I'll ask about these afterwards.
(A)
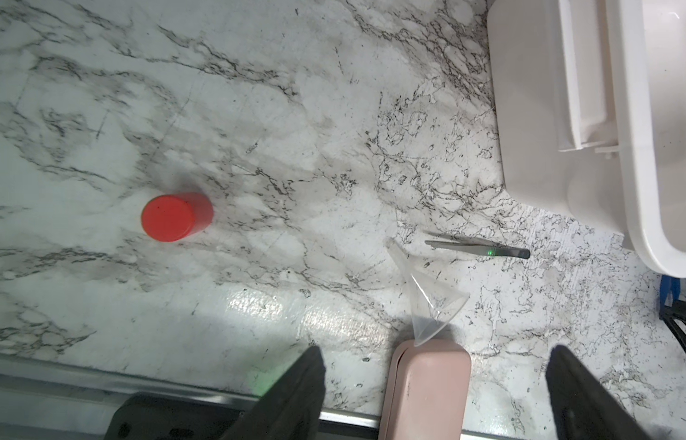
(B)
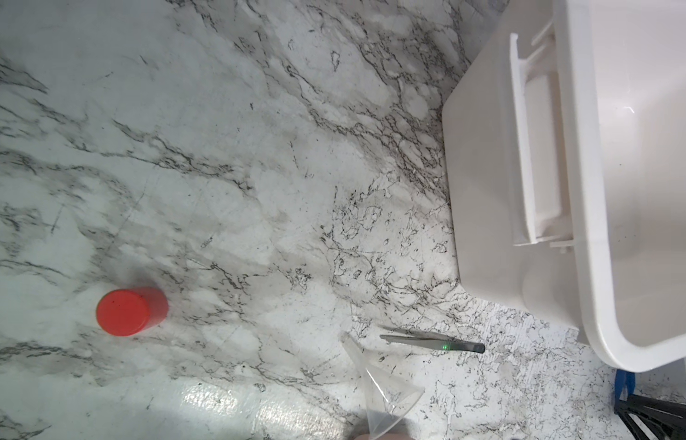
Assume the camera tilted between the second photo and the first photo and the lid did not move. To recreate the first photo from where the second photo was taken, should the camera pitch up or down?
Down.
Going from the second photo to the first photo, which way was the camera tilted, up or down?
Down.
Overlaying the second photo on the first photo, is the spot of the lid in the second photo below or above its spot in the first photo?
Below.
